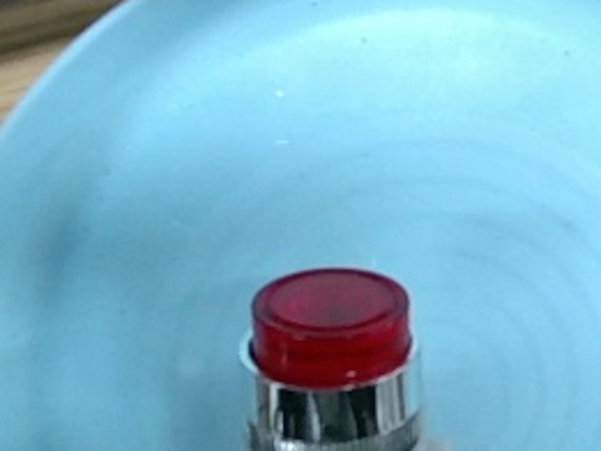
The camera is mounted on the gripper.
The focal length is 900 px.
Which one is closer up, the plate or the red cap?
red cap
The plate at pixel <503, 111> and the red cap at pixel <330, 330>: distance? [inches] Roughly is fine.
3
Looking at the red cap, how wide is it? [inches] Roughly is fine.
1
